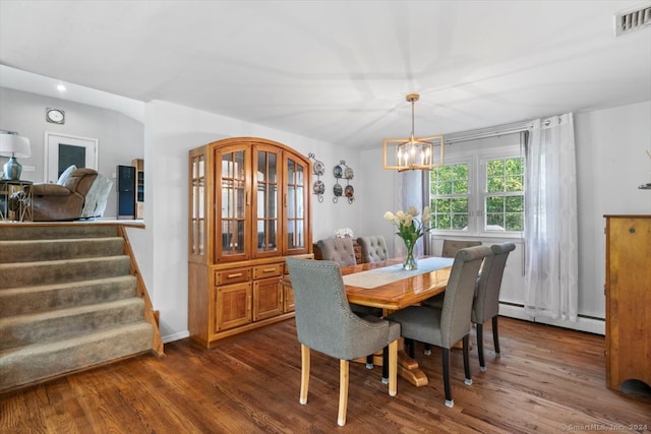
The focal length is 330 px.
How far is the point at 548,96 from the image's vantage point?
303 cm

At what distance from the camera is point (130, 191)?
7023mm

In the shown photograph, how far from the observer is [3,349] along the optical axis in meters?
2.38

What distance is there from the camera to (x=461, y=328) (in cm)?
223

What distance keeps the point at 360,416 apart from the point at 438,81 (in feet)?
8.27

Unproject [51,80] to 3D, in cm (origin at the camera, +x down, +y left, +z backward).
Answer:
(-224, 450, -538)

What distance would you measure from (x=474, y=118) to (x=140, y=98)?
349 cm

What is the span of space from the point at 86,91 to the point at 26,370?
210 inches

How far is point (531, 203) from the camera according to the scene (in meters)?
3.74

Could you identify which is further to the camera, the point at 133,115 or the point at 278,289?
the point at 133,115

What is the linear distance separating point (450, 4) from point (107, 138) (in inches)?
288

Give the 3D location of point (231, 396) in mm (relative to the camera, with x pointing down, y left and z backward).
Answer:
(1228, 642, -2234)

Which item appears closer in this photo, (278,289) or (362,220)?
(278,289)

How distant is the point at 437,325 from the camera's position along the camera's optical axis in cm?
217

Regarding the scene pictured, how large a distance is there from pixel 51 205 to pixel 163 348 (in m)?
2.93

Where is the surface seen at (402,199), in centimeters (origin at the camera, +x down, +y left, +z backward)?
(-26, -113, -483)

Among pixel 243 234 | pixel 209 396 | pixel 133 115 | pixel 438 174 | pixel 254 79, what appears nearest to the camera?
pixel 209 396

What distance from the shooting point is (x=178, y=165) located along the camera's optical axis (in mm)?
3363

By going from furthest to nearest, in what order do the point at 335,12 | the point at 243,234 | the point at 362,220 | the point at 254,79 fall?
the point at 362,220 > the point at 243,234 > the point at 254,79 > the point at 335,12

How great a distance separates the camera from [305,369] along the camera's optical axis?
213cm

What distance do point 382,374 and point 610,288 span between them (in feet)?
5.73

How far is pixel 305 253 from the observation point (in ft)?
13.3
